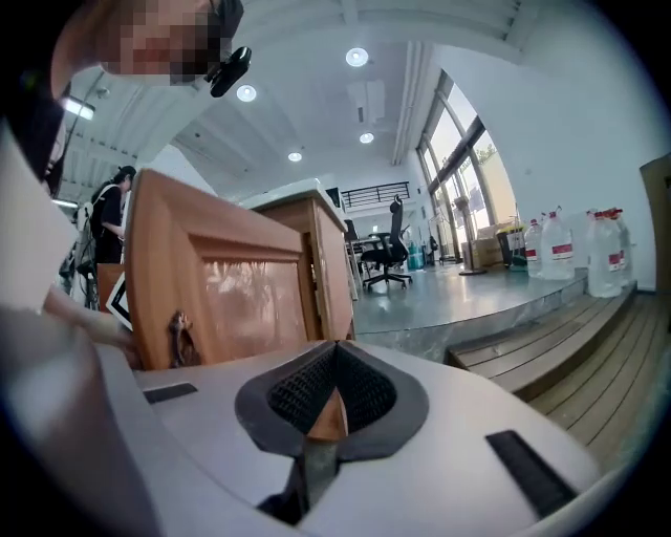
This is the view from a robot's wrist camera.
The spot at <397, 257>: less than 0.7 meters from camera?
No.
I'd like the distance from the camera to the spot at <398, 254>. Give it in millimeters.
1772 millimeters.
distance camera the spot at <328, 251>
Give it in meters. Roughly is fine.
0.37 meters.
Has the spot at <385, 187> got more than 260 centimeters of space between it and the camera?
Yes.
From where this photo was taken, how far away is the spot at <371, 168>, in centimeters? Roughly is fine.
619 centimeters.
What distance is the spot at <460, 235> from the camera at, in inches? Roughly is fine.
137 inches.
